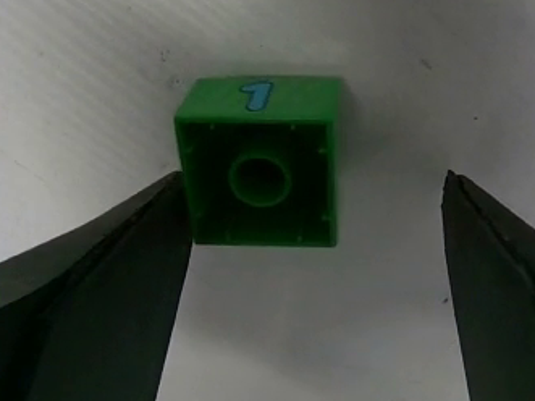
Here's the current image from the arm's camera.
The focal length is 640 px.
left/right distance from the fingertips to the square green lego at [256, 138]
left: 12 millimeters

